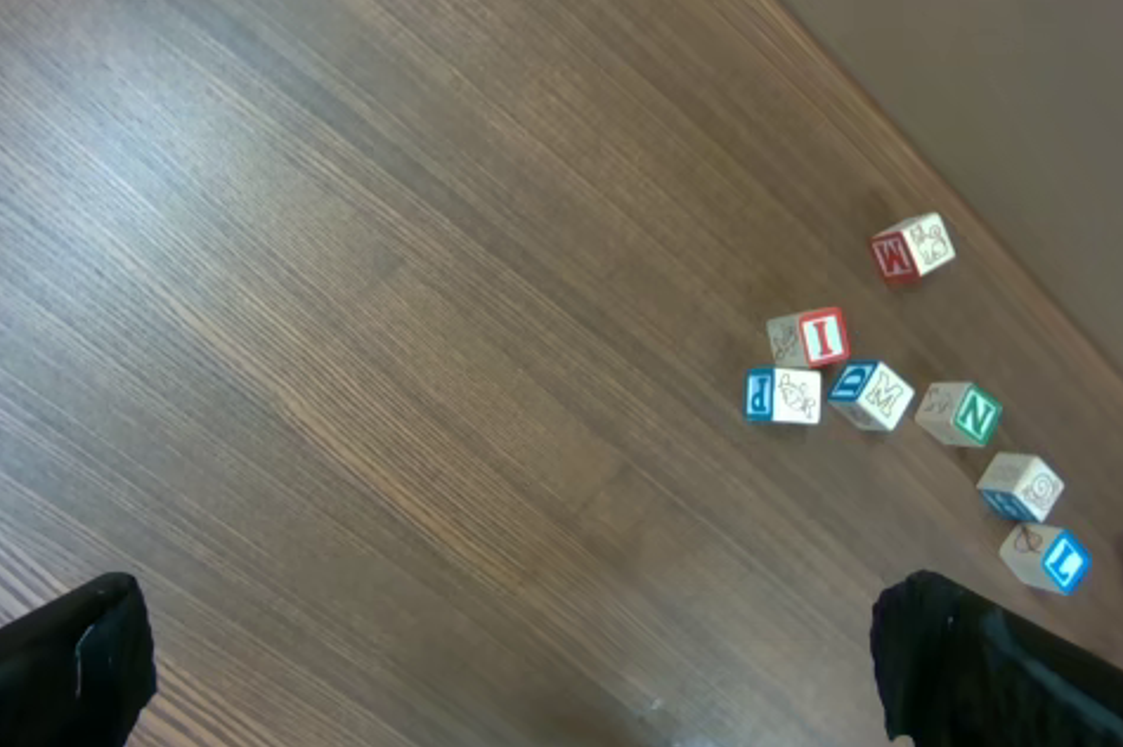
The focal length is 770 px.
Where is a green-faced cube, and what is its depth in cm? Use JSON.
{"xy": [958, 414], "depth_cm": 46.0}
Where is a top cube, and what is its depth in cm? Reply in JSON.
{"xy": [911, 247], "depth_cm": 45.9}
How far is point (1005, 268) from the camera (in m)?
0.518
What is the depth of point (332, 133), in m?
0.404
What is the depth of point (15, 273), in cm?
35.9
